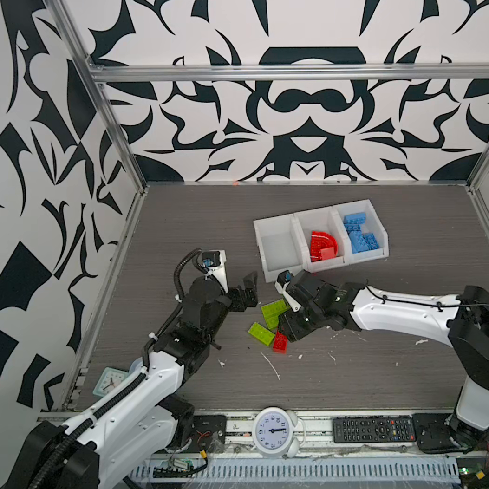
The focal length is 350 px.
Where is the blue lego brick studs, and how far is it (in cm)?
(351, 222), 110.4 cm
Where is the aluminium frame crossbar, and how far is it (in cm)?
(87, 73), 93.7 cm
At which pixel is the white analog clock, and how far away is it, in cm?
(272, 433), 73.3 cm
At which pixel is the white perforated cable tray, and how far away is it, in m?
(403, 466), 0.723 m
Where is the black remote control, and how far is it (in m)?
(350, 429), 0.747 m
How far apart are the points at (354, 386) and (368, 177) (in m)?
0.729
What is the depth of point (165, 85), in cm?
100.5
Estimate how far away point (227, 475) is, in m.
0.709
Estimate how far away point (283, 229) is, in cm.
106.2
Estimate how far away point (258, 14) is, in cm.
85.7
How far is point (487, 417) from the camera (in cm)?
60.3
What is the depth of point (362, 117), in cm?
109.6
